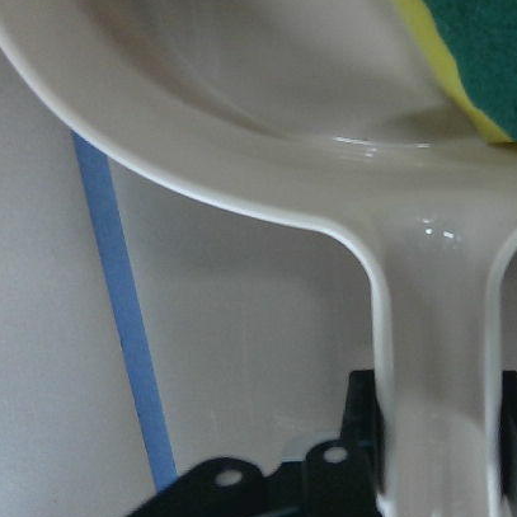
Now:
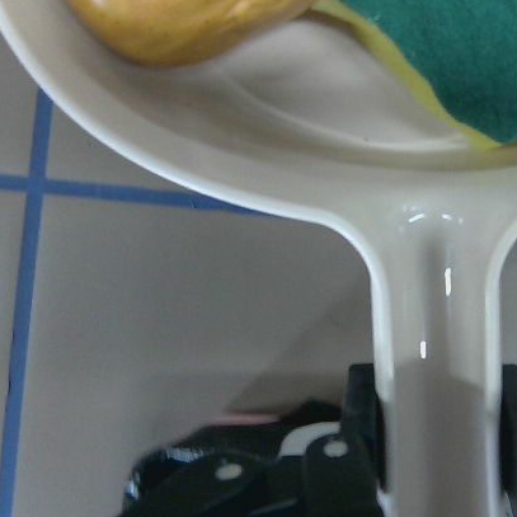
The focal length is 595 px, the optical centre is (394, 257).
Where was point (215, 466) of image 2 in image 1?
on the gripper
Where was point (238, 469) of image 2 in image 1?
on the gripper
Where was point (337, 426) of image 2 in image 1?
on the gripper
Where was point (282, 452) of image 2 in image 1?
on the gripper
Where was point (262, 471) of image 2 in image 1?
on the gripper
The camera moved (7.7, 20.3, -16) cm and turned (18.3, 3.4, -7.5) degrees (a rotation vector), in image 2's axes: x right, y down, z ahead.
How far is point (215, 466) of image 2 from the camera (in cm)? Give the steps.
In image 1: it moves with the camera, so can't triangulate
Depth by eye: about 10.5 cm
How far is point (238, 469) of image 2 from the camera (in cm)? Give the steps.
In image 1: it moves with the camera, so can't triangulate
Depth by eye: about 10.5 cm
